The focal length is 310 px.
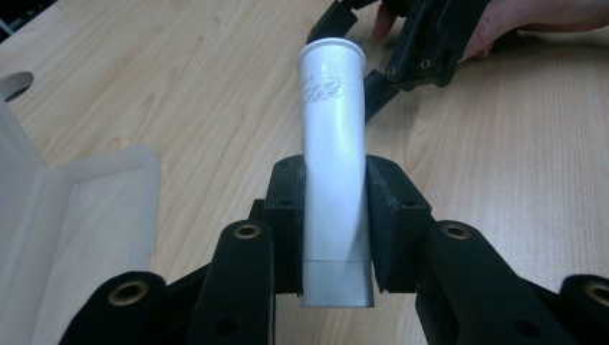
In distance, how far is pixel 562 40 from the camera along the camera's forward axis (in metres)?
0.24

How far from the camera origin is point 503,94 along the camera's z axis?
0.22 metres

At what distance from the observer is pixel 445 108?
220 mm

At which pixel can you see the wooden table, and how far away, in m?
[178,79], 0.278 m

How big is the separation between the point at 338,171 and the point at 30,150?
206 millimetres

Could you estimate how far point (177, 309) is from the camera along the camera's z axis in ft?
0.21

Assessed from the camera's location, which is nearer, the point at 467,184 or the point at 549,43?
the point at 467,184

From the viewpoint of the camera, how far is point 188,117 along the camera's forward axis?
0.25 metres

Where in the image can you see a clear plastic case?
[79,216]

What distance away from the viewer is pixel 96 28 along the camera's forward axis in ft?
1.15

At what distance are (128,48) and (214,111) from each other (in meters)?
0.15

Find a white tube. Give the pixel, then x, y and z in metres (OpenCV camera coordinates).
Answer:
(332, 166), at (0.009, -0.002, 0.097)

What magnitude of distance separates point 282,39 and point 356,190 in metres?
0.24

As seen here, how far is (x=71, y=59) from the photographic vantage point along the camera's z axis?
0.32 metres

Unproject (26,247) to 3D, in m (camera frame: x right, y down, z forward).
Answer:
(-0.174, 0.047, 0.194)

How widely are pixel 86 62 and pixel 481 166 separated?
1.210ft

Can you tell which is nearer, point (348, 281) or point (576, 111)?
point (348, 281)

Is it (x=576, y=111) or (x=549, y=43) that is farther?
(x=549, y=43)

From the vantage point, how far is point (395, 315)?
153 millimetres

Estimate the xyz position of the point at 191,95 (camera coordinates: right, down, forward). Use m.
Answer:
(-0.096, -0.065, 0.264)
